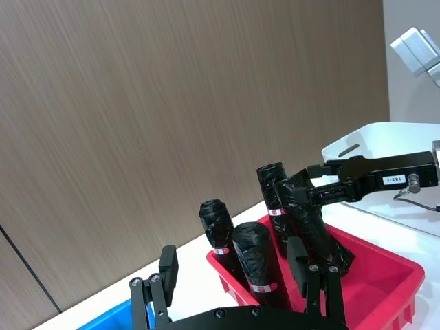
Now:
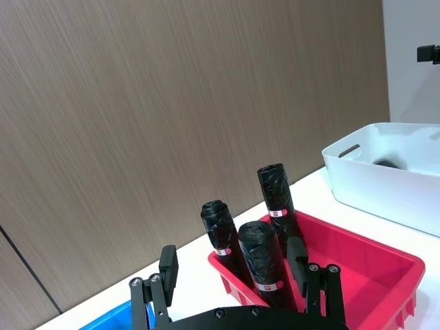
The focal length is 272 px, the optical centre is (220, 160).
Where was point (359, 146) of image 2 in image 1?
[358, 145]
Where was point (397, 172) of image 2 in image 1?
hidden
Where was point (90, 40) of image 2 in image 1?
[88, 39]
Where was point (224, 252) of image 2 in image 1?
[222, 251]
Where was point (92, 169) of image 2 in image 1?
[91, 169]
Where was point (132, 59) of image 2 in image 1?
[131, 58]
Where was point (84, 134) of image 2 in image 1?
[83, 134]
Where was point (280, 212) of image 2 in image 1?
[278, 211]
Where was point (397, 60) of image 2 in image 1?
[398, 58]
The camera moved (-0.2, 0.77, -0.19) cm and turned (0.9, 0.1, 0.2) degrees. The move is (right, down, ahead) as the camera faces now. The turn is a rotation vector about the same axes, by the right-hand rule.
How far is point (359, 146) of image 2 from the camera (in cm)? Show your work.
Match in image 1: (358, 145)
Lens distortion: small
Corrected for the turn = (358, 145) rotated by (-0.9, -0.1, -0.2) degrees = (357, 149)
Parallax in y = 149 − 146 = 3 px, too small to triangulate
Depth by eye ≈ 65.4 cm
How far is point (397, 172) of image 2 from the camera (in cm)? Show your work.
Match in image 1: hidden, so can't triangulate
Depth by eye ≈ 42.0 cm
